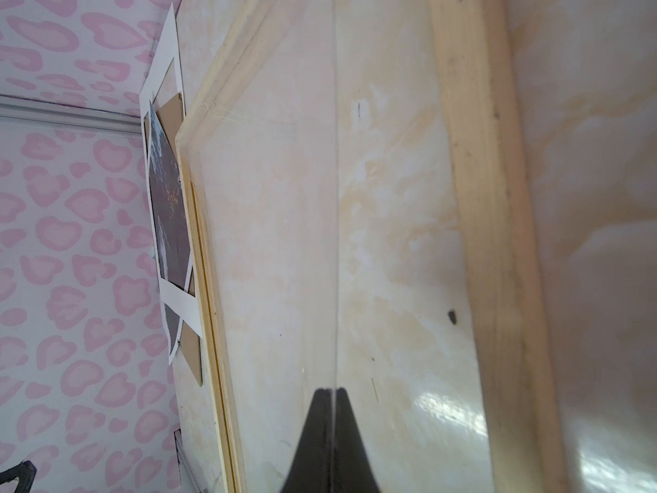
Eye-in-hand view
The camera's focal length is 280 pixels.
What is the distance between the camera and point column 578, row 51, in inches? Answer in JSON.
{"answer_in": 3.0}

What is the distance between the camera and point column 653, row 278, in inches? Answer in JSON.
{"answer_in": 2.7}

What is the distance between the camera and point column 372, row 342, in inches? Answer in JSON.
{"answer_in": 5.7}

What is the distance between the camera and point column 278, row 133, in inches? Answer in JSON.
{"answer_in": 7.6}

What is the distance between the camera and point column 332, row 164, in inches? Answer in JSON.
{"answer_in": 6.1}

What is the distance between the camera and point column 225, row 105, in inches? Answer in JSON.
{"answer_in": 9.9}

